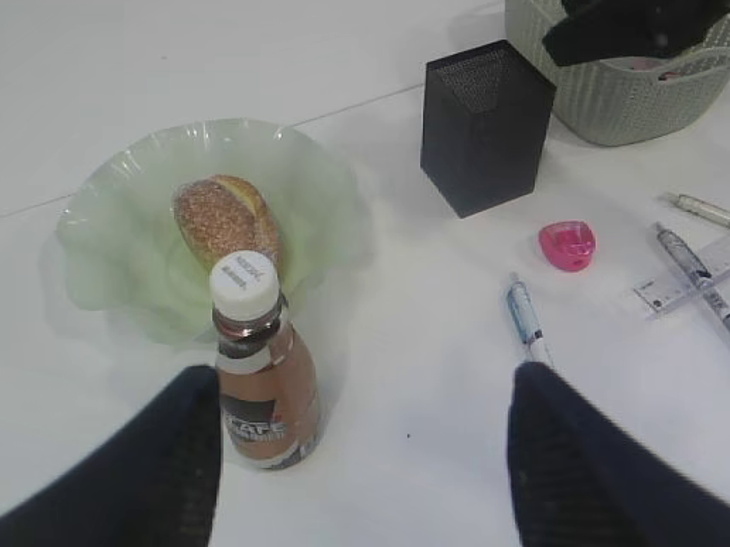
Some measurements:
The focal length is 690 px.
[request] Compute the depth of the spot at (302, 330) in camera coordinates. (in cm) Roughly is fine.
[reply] 51 centimeters
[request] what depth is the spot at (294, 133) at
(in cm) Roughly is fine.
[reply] 56 centimeters
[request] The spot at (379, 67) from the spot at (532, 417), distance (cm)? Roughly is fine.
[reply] 64 centimeters
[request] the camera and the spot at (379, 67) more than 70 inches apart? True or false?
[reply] false
